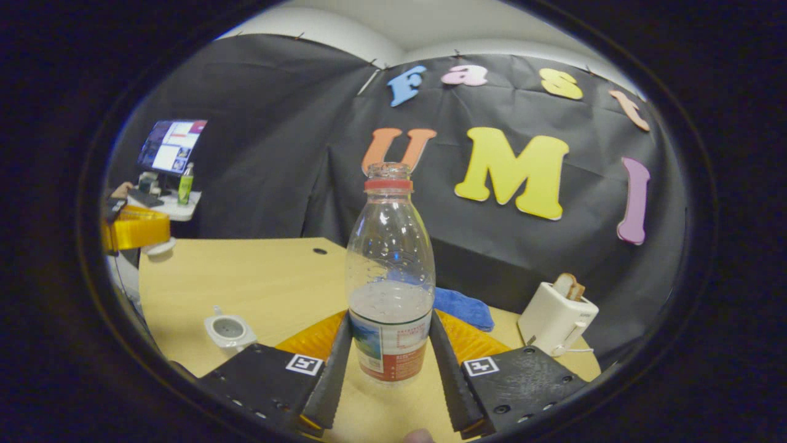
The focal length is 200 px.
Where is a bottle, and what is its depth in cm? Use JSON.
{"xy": [389, 277], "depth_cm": 10.1}
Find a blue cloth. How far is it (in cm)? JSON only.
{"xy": [455, 303], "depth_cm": 48.9}
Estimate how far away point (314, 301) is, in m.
0.376
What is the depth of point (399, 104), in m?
0.816
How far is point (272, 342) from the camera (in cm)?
20.9
